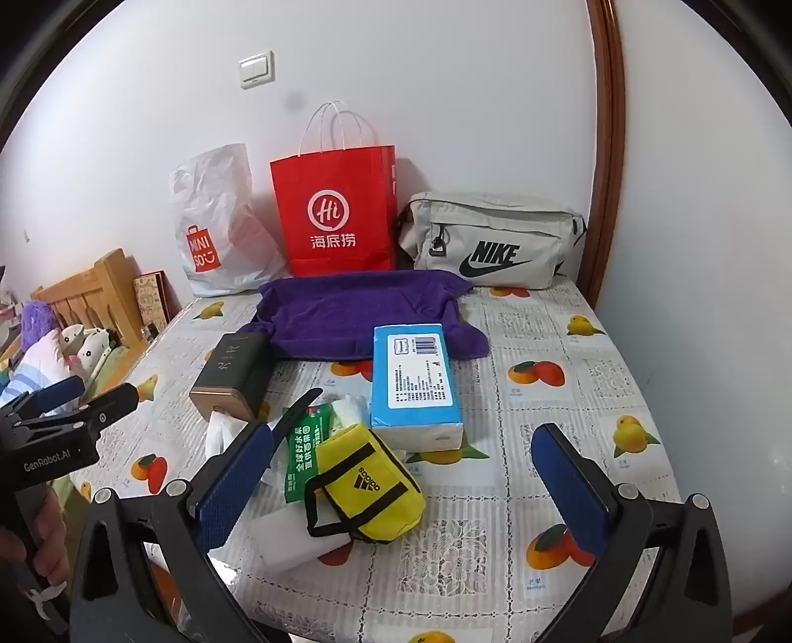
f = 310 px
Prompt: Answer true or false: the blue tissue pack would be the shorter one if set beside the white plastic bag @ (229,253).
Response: true

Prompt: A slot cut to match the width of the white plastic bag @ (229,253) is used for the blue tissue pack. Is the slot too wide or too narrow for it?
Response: too wide

